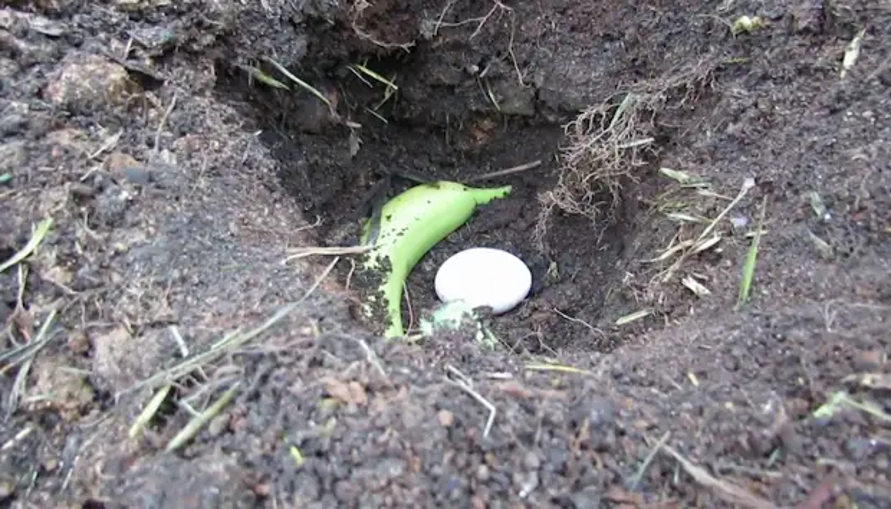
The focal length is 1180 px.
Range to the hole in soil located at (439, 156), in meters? Maybe 0.795 m.
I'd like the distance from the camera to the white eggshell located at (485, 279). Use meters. About 0.706 m from the camera.
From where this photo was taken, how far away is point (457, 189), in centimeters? 77.6 cm, roughly.
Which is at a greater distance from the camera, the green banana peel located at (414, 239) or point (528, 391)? I think the green banana peel located at (414, 239).
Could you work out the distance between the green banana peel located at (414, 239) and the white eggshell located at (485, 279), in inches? My estimate is 2.4 in.
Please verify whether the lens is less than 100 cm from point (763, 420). Yes.
